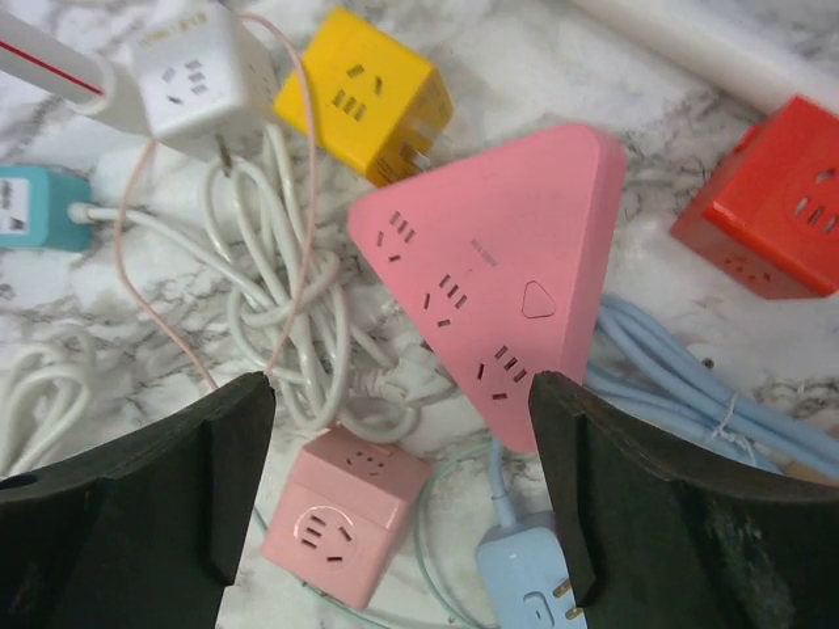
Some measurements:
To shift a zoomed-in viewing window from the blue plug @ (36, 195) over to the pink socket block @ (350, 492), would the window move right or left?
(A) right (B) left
A
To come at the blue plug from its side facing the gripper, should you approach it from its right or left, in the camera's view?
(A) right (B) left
A
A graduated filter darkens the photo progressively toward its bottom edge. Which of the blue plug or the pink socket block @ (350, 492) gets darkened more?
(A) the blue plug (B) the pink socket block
B
